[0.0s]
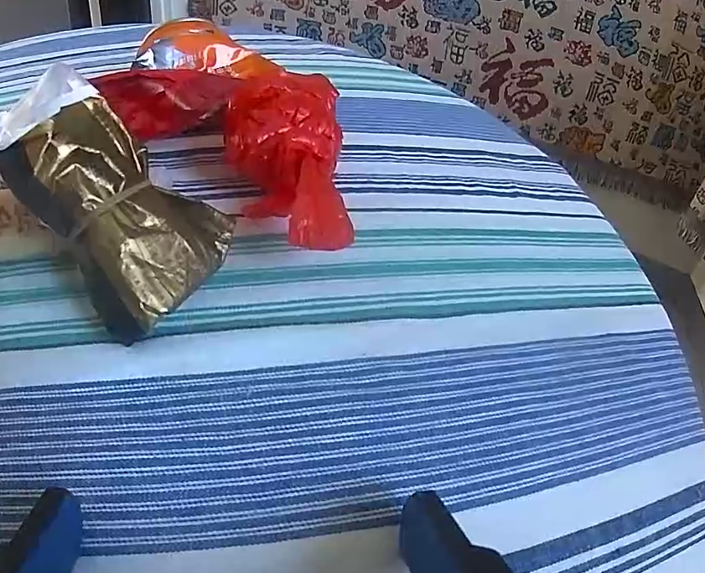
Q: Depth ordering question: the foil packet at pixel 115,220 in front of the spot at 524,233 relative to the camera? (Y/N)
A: Y.
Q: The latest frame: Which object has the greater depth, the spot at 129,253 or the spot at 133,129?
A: The spot at 133,129.
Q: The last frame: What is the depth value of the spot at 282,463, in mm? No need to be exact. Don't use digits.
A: One hundred twenty-seven millimetres.
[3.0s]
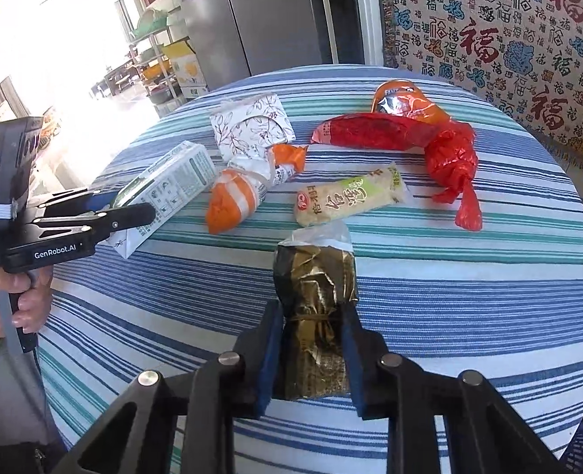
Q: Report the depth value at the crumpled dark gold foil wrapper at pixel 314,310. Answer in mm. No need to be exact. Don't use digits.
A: One hundred sixteen millimetres.
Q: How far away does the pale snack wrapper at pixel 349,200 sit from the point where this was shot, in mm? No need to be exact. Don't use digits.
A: One hundred ninety-five millimetres.
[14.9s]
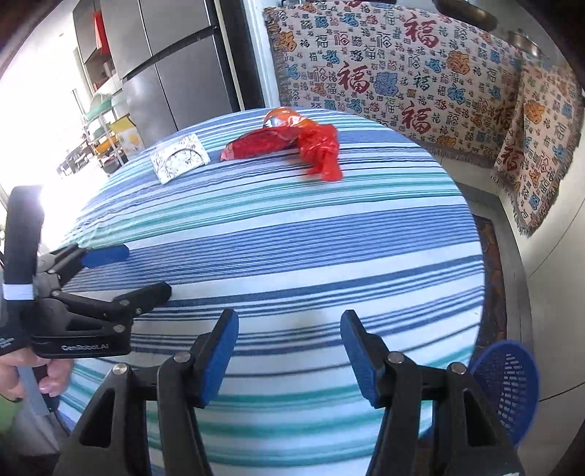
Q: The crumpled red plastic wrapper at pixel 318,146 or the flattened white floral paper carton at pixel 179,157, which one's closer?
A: The crumpled red plastic wrapper.
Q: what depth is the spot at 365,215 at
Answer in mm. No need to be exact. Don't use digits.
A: Two hundred one millimetres.
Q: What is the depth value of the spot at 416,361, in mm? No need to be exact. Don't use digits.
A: One hundred sixteen millimetres.
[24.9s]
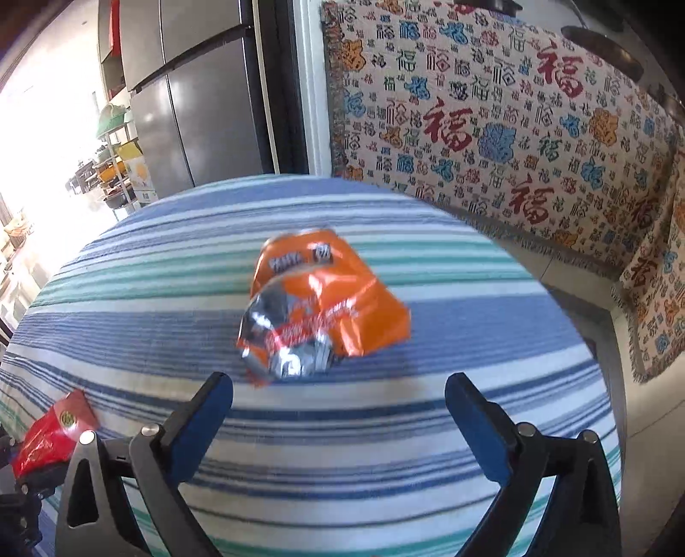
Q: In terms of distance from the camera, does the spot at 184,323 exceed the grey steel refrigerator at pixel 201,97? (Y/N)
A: N.
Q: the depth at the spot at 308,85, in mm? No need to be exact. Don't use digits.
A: Four hundred eighty-six millimetres.
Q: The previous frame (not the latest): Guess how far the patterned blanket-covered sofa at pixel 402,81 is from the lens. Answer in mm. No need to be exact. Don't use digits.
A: Five hundred thirty-seven millimetres.
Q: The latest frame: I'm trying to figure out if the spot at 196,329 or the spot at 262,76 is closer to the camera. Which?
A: The spot at 196,329.
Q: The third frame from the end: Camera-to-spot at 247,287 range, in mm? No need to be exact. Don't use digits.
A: One hundred eighty-eight millimetres.
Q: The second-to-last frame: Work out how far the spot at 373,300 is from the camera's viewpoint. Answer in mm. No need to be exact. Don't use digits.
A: One hundred forty-nine millimetres.
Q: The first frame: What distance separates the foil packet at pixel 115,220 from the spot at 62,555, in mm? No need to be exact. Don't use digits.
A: Ninety-eight millimetres.
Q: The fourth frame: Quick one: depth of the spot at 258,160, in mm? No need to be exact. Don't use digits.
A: Seven hundred twenty-three millimetres.
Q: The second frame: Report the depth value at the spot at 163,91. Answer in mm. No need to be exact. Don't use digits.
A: One thousand seven hundred seventeen millimetres.
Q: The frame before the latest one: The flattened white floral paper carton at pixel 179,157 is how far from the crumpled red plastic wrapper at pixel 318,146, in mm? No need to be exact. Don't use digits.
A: Two hundred four millimetres.
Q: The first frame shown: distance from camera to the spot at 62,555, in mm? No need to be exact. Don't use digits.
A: Eighty-two millimetres.
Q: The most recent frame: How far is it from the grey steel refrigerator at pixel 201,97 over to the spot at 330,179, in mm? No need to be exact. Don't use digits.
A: Seven hundred forty-seven millimetres.
